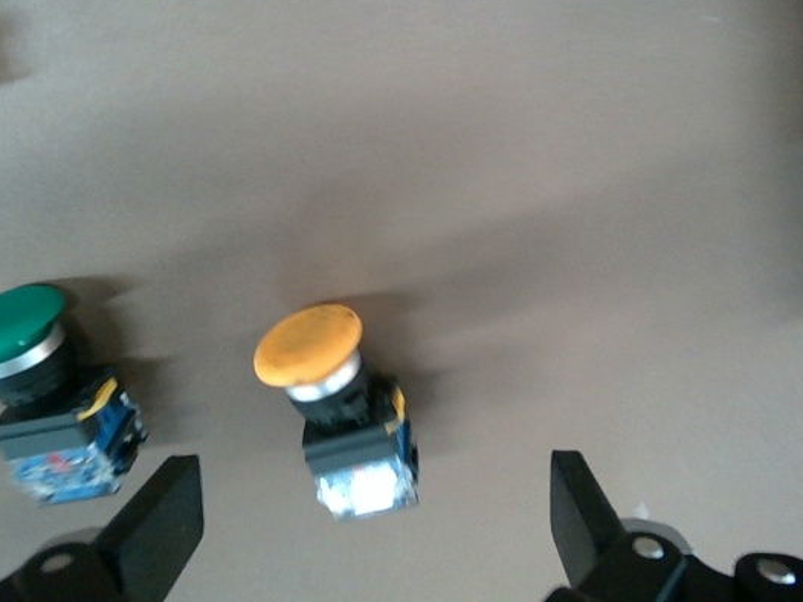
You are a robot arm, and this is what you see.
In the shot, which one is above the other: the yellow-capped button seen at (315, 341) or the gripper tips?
the yellow-capped button seen at (315, 341)
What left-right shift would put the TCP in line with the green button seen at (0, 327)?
left by 5.1 in
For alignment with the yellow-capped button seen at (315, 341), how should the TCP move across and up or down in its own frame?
left by 0.9 in, up by 1.0 in
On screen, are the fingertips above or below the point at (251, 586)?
above
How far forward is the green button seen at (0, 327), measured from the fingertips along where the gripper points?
1.3 in
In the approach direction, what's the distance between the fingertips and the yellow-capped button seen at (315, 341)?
1.4 in
